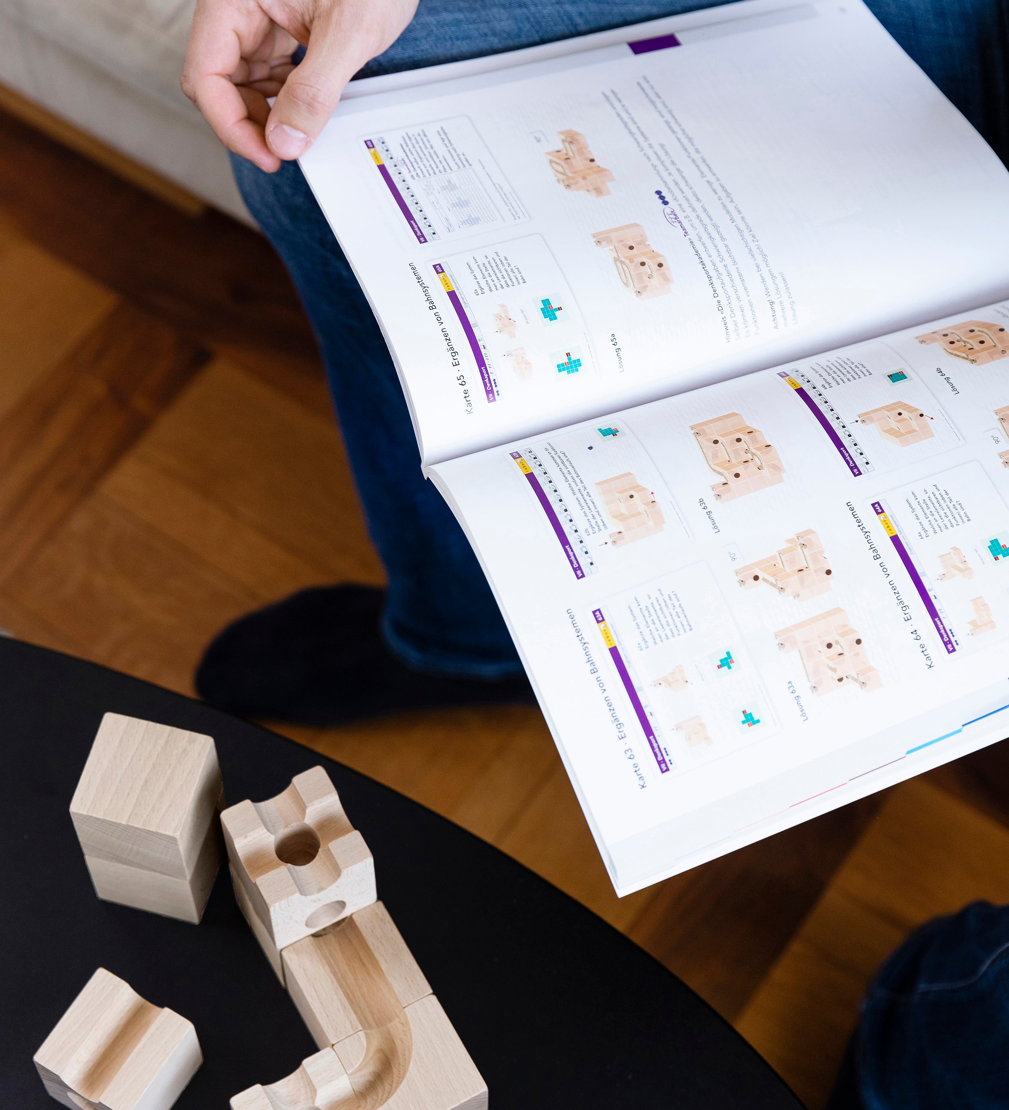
1. Give me the range from the camera to the wooden block with round hole located at (299, 858). Give it in inches. Format: JSON
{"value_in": 24.8}
2. Estimate the distance between the camera and the black sock. Give it in inches. Format: JSON
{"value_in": 44.4}
3. Find the distance between the point at (724, 412) and the camera. Give it in inches. Format: JSON
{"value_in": 26.7}
4. What depth would a depth sensor at the camera report for the point at (549, 205), in inches? Format: JSON
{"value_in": 27.9}
5. Guess how far the point at (751, 74) is from the lens. Give it in inches. Format: JSON
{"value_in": 30.0}
